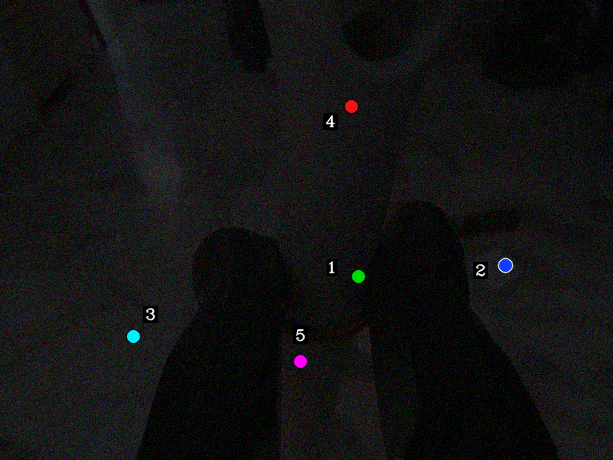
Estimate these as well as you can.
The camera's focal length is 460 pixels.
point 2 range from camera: 108.0 cm
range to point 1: 9.3 cm
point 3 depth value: 103.1 cm
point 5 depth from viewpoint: 10.7 cm
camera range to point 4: 6.6 cm
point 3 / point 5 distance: 102.8 cm
